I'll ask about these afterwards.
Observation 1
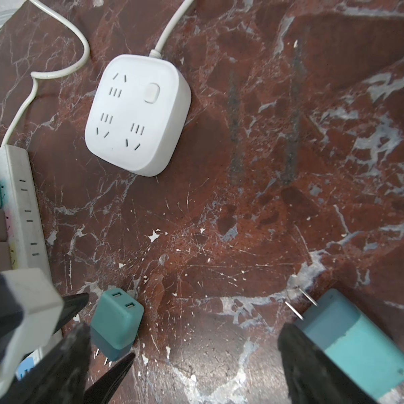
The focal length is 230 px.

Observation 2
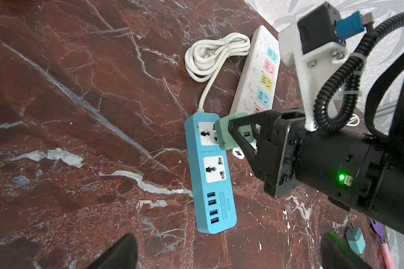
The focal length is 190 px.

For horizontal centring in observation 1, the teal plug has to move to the right.
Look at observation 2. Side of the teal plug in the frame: right.
